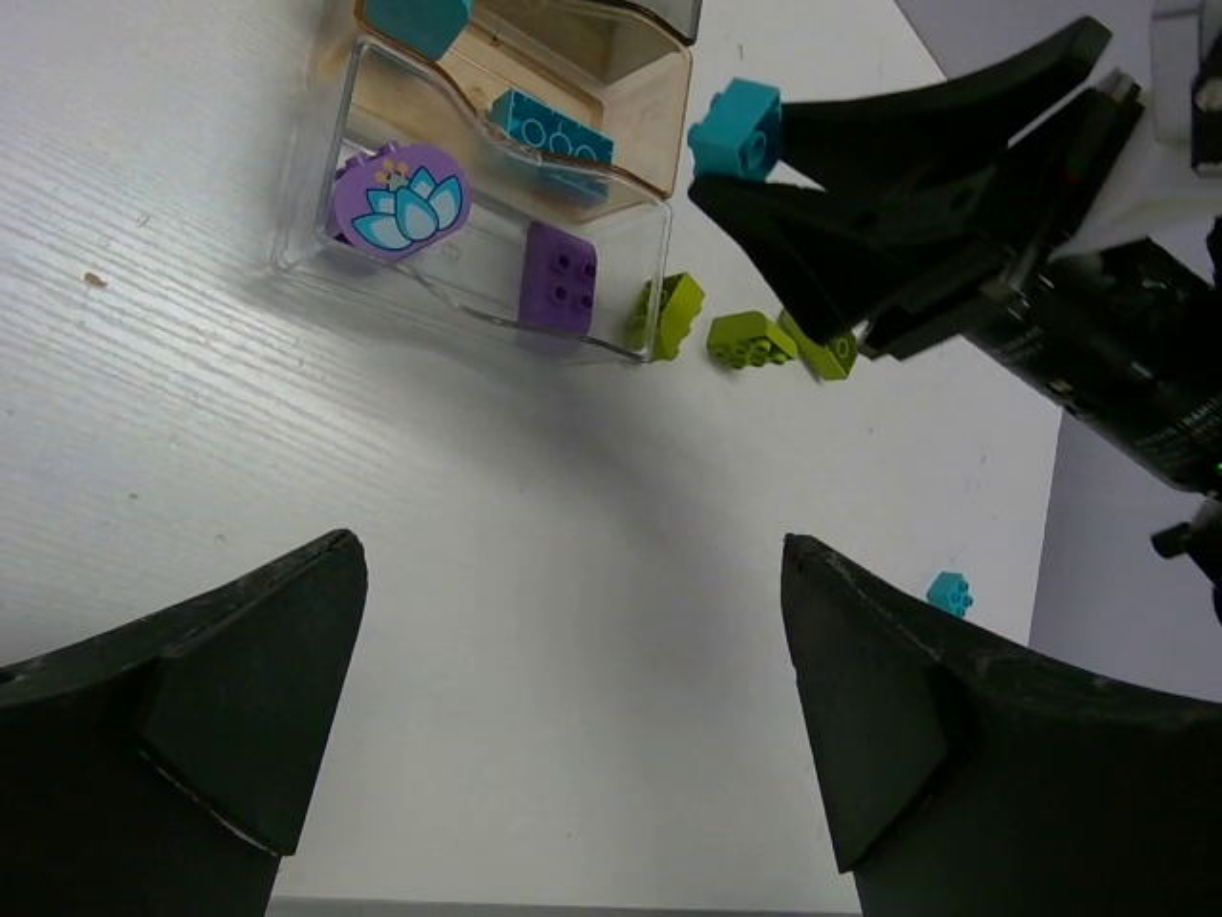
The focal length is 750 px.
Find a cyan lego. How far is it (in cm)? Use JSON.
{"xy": [736, 142], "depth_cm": 26.1}
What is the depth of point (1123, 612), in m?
0.768
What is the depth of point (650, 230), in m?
0.375
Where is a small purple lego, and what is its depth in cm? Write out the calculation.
Position in the image: (401, 199)
Edges: (377, 152), (415, 251)
Span in the image = sqrt((415 - 377)^2 + (251 - 152)^2) = 106 px
True span ≈ 4.2 cm
Depth = focal length * true span / span in the image = 750 * 4.2 / 106 = 29.7 cm
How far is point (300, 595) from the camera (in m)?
0.118
